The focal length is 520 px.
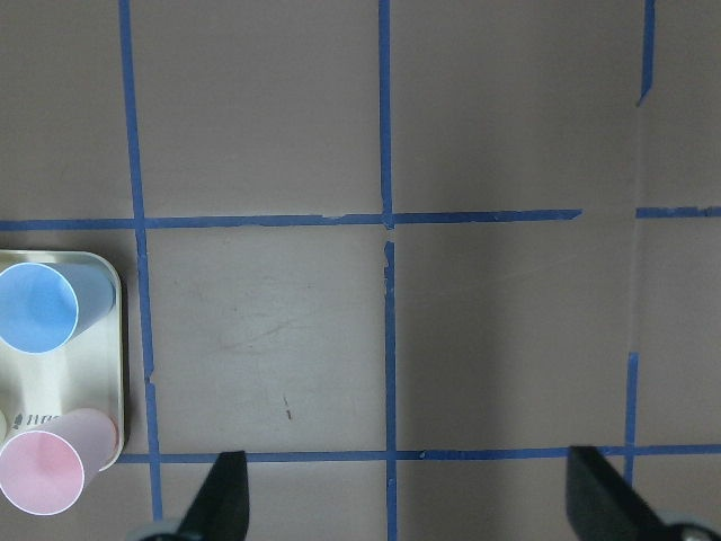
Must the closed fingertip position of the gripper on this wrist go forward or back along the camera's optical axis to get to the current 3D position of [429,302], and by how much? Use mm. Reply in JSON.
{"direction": "forward", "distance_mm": 353}

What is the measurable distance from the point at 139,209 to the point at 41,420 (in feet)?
0.786

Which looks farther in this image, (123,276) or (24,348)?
(123,276)

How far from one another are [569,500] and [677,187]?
1.485 feet

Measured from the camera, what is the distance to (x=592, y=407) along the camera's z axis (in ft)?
1.716

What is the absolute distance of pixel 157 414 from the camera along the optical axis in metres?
0.529

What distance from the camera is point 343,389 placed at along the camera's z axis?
20.62 inches

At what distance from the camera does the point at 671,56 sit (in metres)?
0.484

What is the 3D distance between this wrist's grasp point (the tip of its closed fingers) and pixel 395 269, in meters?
0.355

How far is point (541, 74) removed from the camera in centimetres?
48.8

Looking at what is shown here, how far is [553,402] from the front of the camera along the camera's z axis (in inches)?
20.59

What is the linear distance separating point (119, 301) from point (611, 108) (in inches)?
19.87

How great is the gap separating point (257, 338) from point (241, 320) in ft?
0.078

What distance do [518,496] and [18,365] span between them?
1.716 ft

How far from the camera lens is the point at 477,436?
52.8 cm

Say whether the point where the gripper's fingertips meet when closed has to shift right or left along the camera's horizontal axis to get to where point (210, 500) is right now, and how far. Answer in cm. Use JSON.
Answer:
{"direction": "left", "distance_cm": 4.7}

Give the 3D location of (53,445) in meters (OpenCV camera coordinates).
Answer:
(-0.297, 0.166, 0.499)

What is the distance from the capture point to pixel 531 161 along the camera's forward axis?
1.630 ft

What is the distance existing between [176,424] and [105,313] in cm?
13.1

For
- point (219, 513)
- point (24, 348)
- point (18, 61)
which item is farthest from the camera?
point (18, 61)

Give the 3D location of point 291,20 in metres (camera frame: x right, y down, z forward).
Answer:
(-0.067, -0.234, 0.485)

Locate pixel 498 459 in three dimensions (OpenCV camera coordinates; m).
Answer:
(0.137, 0.189, 0.530)

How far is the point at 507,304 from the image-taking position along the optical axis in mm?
512

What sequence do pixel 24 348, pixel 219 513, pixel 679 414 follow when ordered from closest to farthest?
pixel 219 513, pixel 24 348, pixel 679 414

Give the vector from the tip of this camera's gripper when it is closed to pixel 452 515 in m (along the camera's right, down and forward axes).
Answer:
(0.079, 0.193, 0.377)

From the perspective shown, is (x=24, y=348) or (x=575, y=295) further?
(x=575, y=295)

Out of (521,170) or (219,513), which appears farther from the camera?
(521,170)
